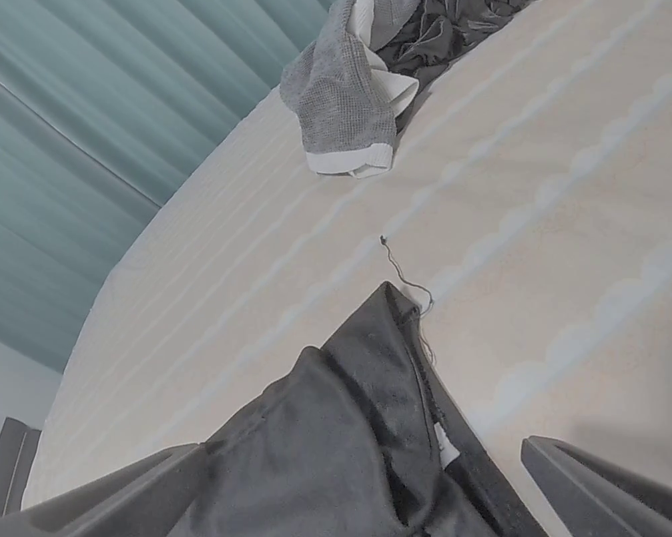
Can you tell how far the spot at pixel (x=153, y=255) is from the camera?

0.899 m.

Quick one: the spot at pixel (x=366, y=509) or the spot at pixel (x=563, y=90), which is farther out from the camera?

The spot at pixel (x=563, y=90).

Which one is more in the foreground, the spot at pixel (x=429, y=153) or the spot at pixel (x=546, y=157)?

The spot at pixel (x=546, y=157).

What's the distance from my viewpoint to the spot at pixel (x=566, y=12)?

0.265 m.

depth from camera for the spot at pixel (x=237, y=19)

1.255 m.

how far away is the spot at pixel (x=546, y=157) from the spot at pixel (x=566, y=12)

0.234 m.

